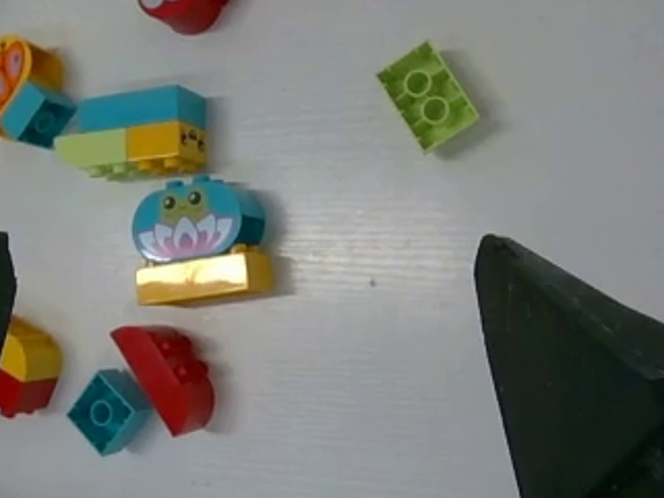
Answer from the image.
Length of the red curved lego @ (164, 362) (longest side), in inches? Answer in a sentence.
My estimate is 2.3 inches.
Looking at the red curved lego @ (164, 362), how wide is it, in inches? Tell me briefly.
The red curved lego @ (164, 362): about 1.2 inches.
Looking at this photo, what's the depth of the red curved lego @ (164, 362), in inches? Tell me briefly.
Close to 16.0 inches.
